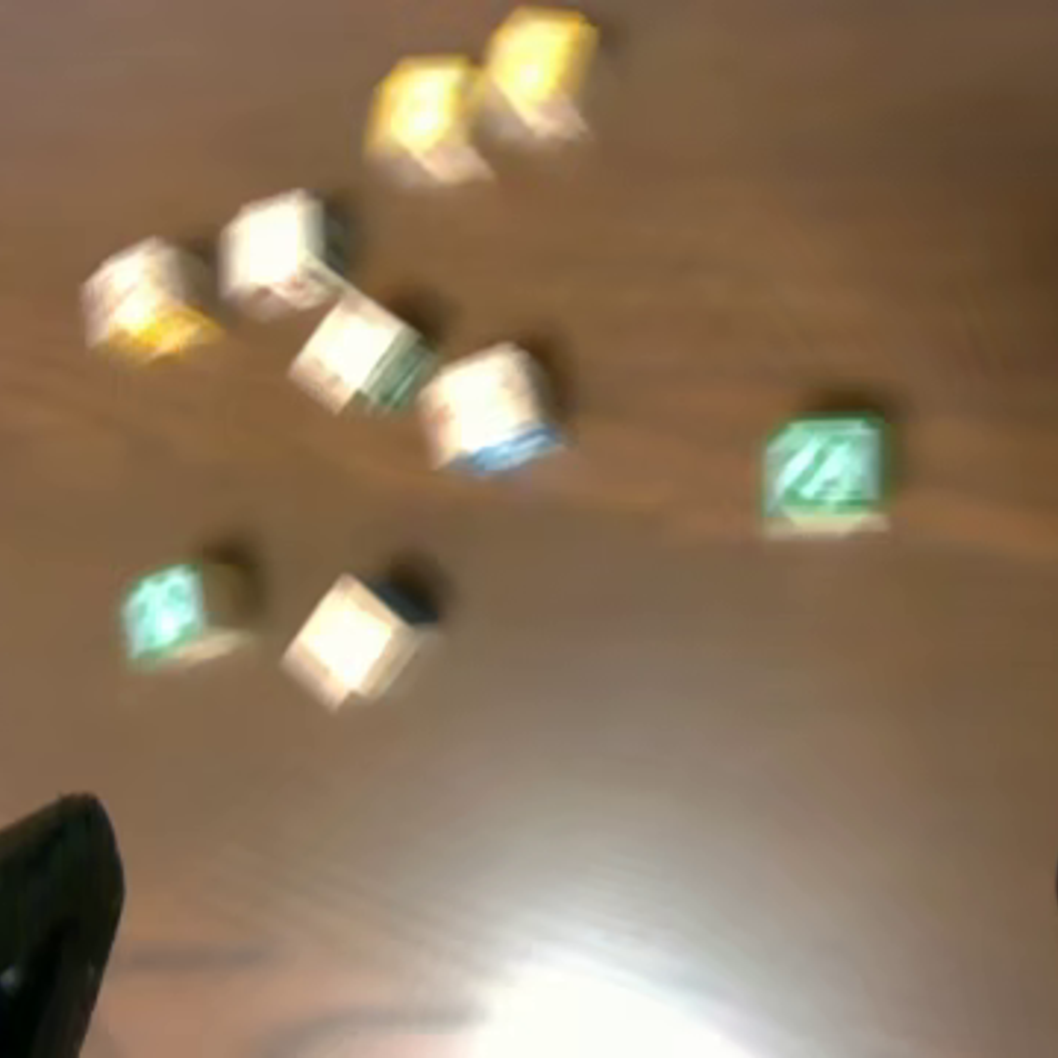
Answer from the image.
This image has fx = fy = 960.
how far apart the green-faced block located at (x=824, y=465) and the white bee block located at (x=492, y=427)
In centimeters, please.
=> 11.2 cm
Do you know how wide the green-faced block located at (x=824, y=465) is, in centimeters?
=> 3.6 cm
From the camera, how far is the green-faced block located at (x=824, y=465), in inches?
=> 11.5 in
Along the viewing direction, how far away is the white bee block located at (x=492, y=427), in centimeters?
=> 32.8 cm
